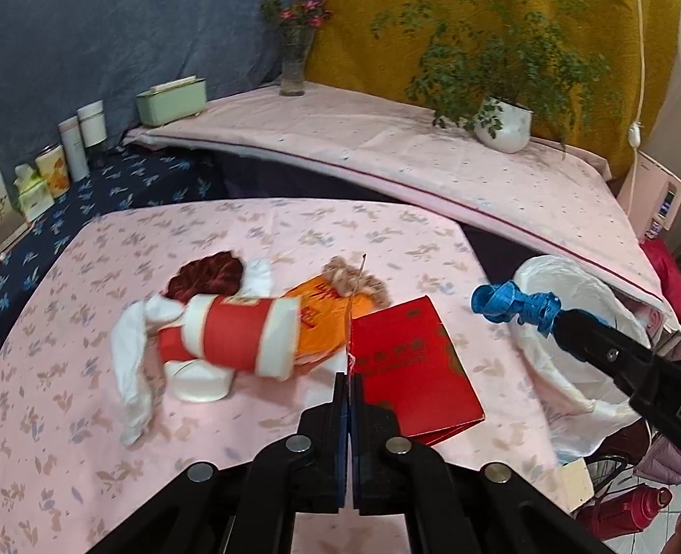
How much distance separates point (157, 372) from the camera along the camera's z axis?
25.4 centimetres

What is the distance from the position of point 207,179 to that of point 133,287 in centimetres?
52.3

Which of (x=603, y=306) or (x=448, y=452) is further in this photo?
(x=603, y=306)

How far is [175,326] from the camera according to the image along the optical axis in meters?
0.261

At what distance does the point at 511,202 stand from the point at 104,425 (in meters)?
0.637

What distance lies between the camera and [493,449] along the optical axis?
0.216 meters

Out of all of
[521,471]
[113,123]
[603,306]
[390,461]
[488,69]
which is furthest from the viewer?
[113,123]

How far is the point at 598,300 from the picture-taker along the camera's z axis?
37.3 cm

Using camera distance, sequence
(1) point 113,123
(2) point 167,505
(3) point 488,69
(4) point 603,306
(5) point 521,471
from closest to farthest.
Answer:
(2) point 167,505 → (5) point 521,471 → (4) point 603,306 → (3) point 488,69 → (1) point 113,123

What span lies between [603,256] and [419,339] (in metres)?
0.479

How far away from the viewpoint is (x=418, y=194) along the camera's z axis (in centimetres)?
49.5

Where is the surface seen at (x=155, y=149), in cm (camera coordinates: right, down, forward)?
(-53.0, -37.3, 75.0)

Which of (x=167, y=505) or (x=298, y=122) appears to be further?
(x=298, y=122)

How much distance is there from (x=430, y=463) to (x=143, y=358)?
0.229m

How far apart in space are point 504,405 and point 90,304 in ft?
1.580

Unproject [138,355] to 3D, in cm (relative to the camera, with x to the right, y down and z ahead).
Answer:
(-15.8, 5.8, 20.6)

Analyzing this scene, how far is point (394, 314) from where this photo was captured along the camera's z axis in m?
0.157

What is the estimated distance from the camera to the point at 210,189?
79.5 centimetres

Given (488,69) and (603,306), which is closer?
(603,306)

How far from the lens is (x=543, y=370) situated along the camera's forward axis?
10.20 inches

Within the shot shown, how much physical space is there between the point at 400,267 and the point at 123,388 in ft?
1.055

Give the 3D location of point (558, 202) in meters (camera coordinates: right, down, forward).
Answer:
(0.452, -0.164, 0.537)

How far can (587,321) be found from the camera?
102mm
